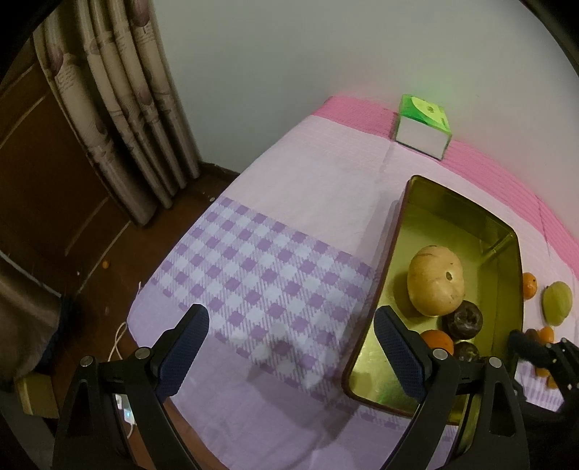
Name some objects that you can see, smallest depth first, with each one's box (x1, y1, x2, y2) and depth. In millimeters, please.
- orange fruit: [420, 330, 454, 355], 143 mm
- yellow round fruit: [407, 245, 465, 316], 152 mm
- green and white box: [395, 94, 452, 160], 276 mm

